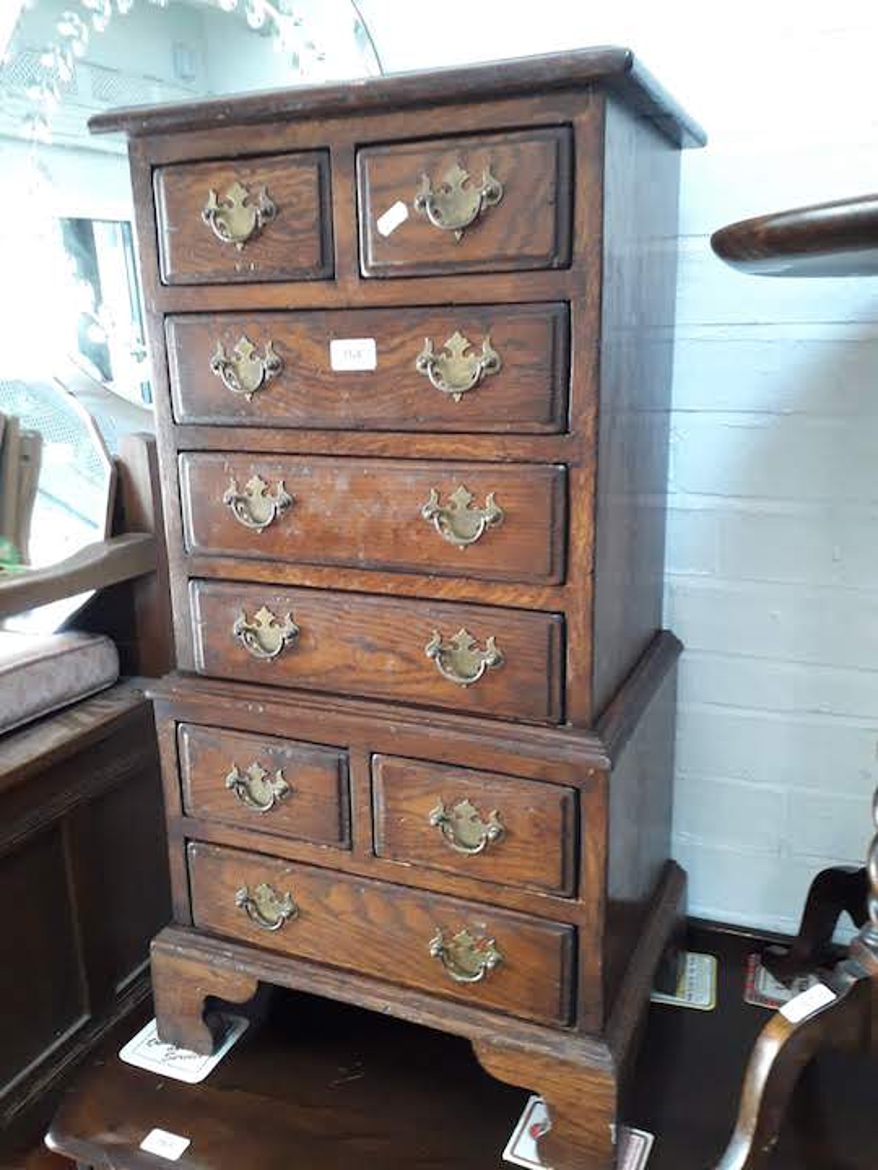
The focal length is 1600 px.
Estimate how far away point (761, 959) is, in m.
1.582
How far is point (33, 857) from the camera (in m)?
1.462
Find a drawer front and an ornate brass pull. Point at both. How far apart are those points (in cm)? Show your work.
Drawer front: at (374, 369), depth ≈ 125.7 cm
Ornate brass pull: at (457, 199), depth ≈ 119.3 cm
Offset across the image ≈ 13.5 cm
Depth offset = 125.7 - 119.3 = 6.4 cm
Distance = √(offset across the image² + depth offset²) = √(13.5² + 6.4²) = 14.9 cm
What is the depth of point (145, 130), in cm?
127.9
